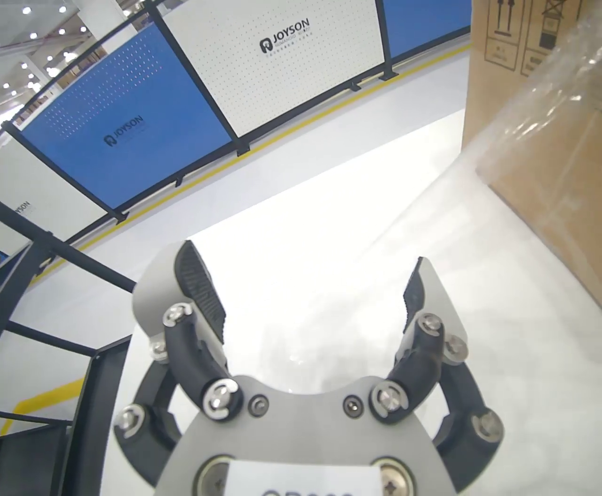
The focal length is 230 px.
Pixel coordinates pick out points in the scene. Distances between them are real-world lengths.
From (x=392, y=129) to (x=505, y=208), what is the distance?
147.8cm

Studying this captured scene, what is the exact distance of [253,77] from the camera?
1.710 m

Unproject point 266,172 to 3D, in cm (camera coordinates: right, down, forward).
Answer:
(-29.3, -56.8, 169.0)

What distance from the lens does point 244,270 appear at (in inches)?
10.58

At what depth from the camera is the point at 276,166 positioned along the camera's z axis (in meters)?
1.687

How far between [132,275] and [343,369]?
1.875 m

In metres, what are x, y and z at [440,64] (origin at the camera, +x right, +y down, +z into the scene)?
(1.085, -1.490, 1.708)

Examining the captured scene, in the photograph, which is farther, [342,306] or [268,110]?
[268,110]

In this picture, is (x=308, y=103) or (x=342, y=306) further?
(x=308, y=103)

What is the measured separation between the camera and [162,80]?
1.558 metres

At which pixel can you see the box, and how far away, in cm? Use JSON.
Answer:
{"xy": [499, 71], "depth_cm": 14.4}

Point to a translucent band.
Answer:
(526,122)

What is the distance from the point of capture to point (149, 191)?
2.135 m

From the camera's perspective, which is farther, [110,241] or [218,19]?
[110,241]

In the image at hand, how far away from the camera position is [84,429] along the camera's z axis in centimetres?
52.5

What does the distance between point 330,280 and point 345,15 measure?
223.2cm

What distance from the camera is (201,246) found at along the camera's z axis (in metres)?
0.328

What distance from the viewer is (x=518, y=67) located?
12.7cm

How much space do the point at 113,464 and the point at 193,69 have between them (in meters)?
2.144
